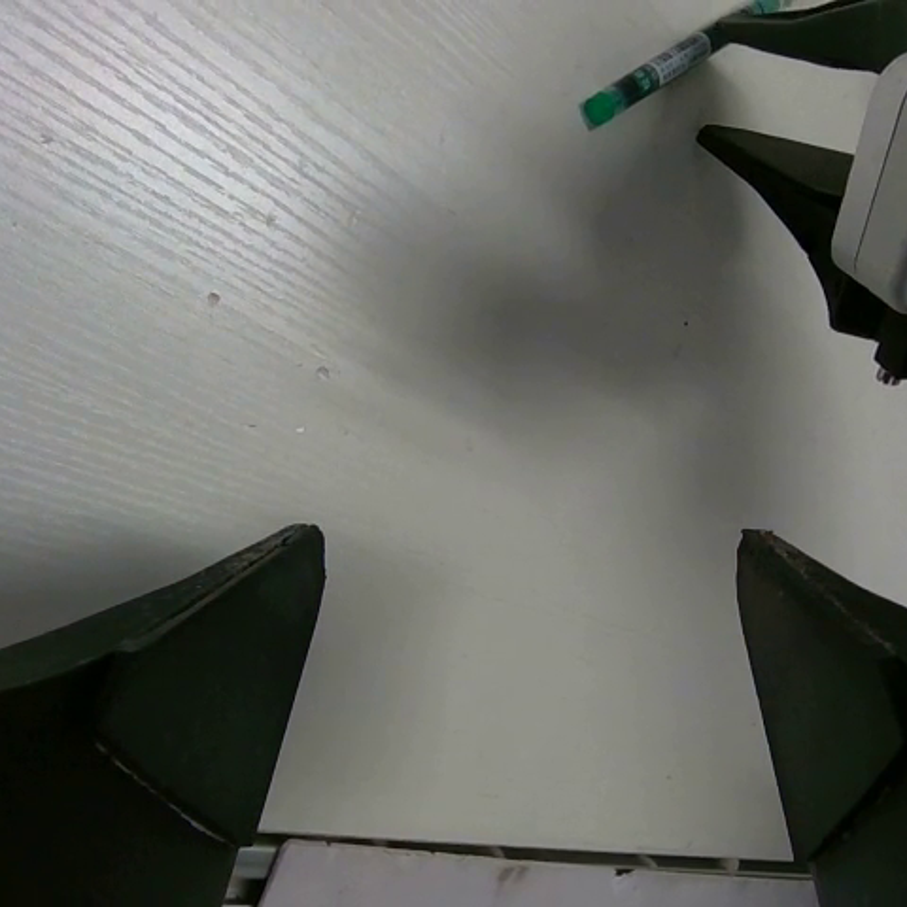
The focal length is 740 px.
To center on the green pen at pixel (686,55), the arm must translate right.
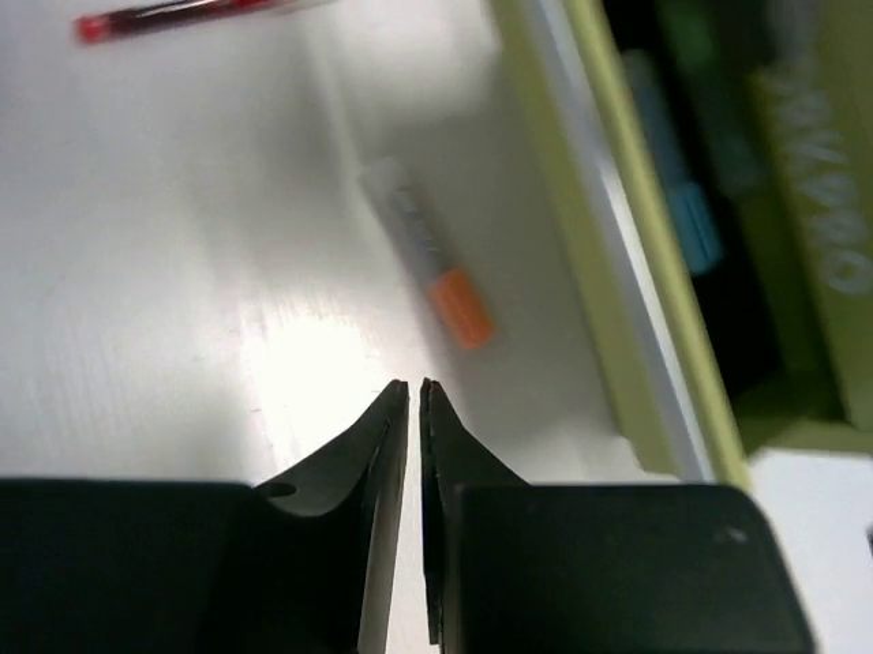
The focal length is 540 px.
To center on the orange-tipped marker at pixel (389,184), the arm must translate left.
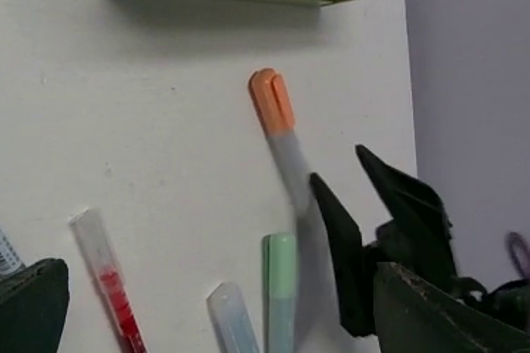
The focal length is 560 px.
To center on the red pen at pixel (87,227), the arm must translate left.
